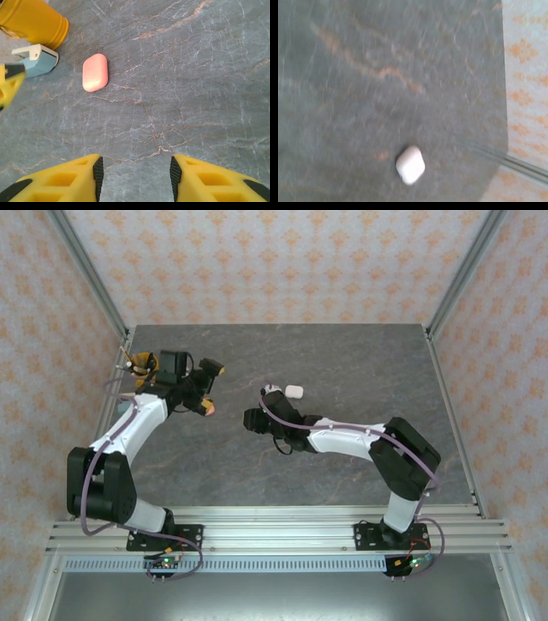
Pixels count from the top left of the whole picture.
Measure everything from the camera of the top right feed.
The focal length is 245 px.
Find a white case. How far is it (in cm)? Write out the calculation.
Location: (410, 164)
Opposite edges: (399, 176), (421, 154)
Size in the image = √((421 − 399)² + (176 − 154)²) = 31 px
True size ≈ 4.4 cm
Depth = focal length × true size ÷ size in the image = 245 × 4.4 ÷ 31 = 34.8 cm
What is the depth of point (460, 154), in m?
0.522
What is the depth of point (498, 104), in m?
0.588
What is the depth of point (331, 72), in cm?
22.7
